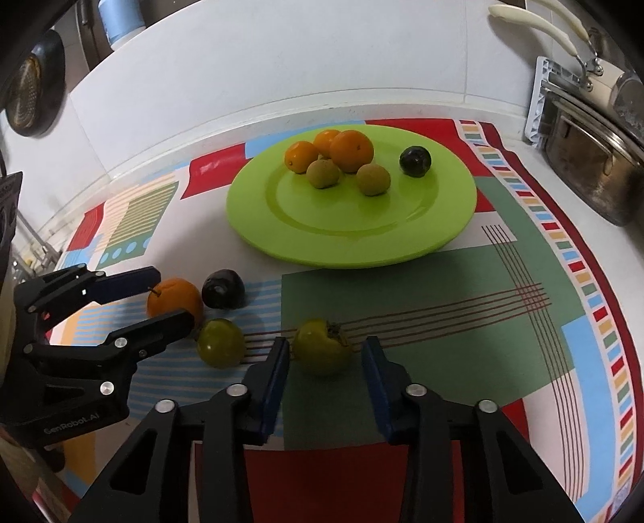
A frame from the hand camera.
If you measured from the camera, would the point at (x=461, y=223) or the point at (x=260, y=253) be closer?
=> point at (x=461, y=223)
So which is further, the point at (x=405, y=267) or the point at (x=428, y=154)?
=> point at (x=428, y=154)
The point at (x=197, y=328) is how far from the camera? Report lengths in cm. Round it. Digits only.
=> 15
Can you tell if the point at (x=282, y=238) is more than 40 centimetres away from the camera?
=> no
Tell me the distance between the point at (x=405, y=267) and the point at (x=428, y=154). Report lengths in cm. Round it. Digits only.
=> 12
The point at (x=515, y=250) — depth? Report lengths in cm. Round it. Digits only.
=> 15
